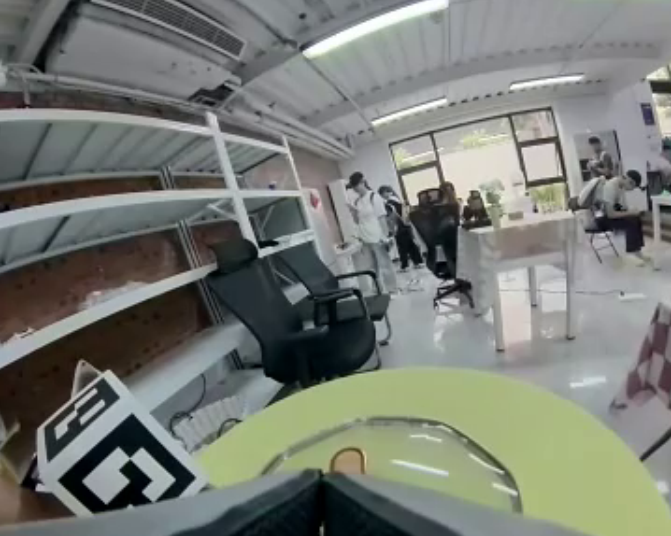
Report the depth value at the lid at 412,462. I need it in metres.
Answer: 0.272 metres
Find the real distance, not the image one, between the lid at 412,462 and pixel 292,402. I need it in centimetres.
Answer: 26.1 centimetres
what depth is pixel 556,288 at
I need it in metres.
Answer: 2.398 metres
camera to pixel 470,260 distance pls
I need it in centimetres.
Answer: 193.7 centimetres
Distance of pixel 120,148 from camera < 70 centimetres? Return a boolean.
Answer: False
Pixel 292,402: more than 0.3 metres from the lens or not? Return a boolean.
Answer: True
